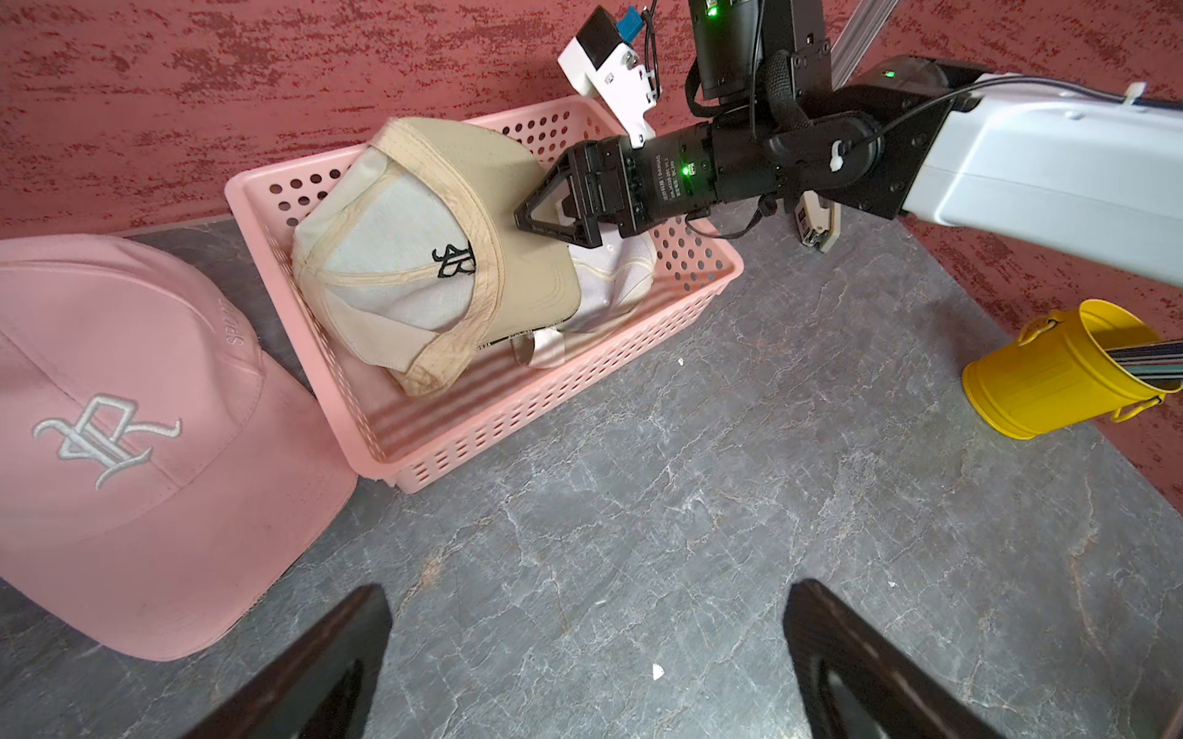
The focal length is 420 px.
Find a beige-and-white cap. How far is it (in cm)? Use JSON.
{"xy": [425, 278], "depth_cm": 34.9}
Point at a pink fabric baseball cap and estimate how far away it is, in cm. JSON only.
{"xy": [178, 475], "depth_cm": 24.1}
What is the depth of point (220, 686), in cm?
24.0
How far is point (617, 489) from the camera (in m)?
0.340
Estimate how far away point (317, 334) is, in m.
0.293
